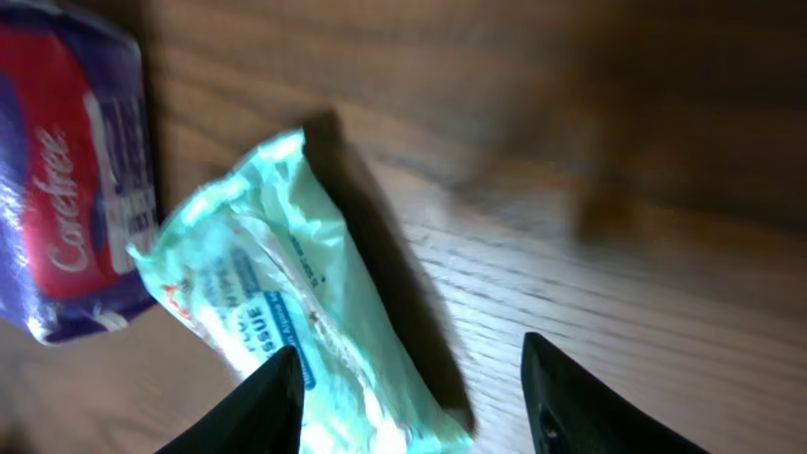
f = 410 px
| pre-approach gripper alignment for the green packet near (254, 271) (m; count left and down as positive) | 0.043, -0.008 |
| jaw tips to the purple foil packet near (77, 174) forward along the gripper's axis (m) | 0.067 |
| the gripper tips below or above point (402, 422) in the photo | above |
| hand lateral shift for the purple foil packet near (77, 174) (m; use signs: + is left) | 0.116 |
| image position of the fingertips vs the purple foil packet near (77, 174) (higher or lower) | lower |
